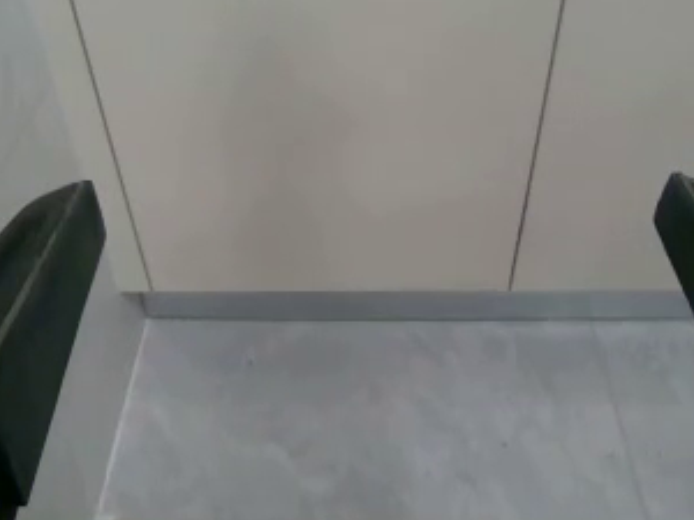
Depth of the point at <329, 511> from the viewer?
About 79.5 centimeters
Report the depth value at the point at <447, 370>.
About 92.2 centimeters
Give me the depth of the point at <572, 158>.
About 72.2 centimeters
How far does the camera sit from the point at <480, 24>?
About 61.9 centimeters
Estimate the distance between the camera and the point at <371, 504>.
About 80.1 centimeters
